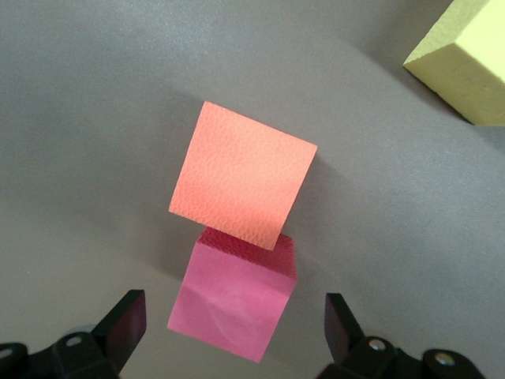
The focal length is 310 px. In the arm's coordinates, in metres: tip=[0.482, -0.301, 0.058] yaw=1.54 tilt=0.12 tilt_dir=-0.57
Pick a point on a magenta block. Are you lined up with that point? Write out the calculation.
Magenta block: at (233, 303)
Spot straight below the gripper: (237, 300)
Gap right in the picture ≈ -0.003 m
Gap up in the picture ≈ -0.002 m
Picture right, in the arm's axes = (cos(yaw), sin(yaw)) = (cos(1.54), sin(1.54)) = (0.031, 1.000)
Picture up, in the arm's axes = (-sin(yaw), cos(yaw)) = (-1.000, 0.031)
Move = gap right * picture right + gap up * picture up = -0.003 * (0.031, 1.000) + (-0.002) * (-1.000, 0.031) = (0.002, -0.003) m
Target = tip + move = (0.482, -0.301) + (0.002, -0.003) = (0.484, -0.304) m
Distance to move = sqrt(0.002^2 + (-0.003)^2) = 0.004 m
Lined up (within 0.02 m)? 0.004 < 0.02, so yes
